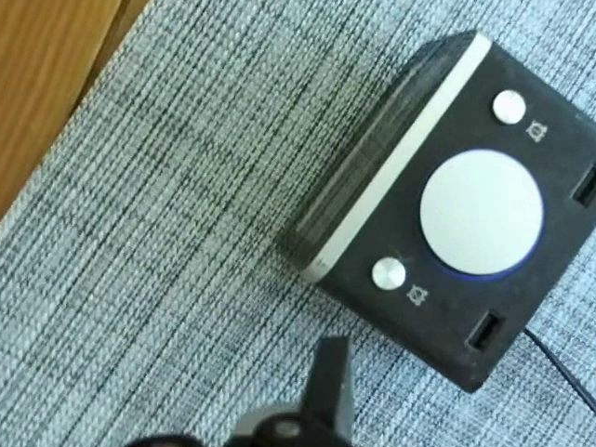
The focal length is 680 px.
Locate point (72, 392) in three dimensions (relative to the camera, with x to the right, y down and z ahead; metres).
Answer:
(-0.086, 0.066, 0.277)

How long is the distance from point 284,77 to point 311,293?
8.5 centimetres

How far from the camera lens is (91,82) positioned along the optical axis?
0.28 metres

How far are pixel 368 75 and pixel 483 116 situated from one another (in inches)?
2.89

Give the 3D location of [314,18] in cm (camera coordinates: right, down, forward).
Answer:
(0.7, -7.9, 27.2)

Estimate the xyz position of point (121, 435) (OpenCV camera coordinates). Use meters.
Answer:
(-0.068, 0.084, 0.277)

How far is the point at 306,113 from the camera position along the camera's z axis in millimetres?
273

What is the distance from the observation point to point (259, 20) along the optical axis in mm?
273

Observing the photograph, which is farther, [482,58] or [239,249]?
[239,249]

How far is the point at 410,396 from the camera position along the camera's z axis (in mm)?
275

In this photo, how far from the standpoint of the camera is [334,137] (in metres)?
0.27

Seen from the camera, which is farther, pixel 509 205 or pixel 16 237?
pixel 16 237

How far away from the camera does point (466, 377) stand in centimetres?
21.2

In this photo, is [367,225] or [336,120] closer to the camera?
[367,225]

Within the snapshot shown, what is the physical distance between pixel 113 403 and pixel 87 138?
0.10 metres

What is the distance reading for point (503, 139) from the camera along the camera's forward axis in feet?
0.69

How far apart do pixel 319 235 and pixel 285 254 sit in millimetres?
57

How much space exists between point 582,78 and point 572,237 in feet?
0.31

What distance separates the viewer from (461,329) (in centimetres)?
21.0

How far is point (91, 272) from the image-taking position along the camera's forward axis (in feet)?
0.91

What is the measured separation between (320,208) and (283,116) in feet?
0.17
